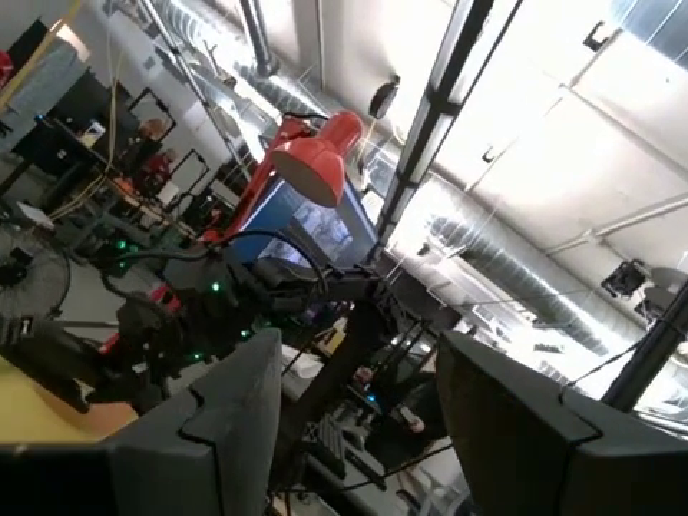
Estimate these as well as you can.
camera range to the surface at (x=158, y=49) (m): 4.74
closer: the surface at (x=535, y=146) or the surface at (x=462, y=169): surface at (x=535, y=146)
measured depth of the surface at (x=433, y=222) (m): 4.61
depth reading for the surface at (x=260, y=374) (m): 0.08
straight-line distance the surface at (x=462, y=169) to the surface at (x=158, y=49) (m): 3.35
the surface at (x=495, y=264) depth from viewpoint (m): 4.44
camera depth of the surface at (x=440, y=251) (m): 4.88
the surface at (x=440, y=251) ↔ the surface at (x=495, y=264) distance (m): 0.62
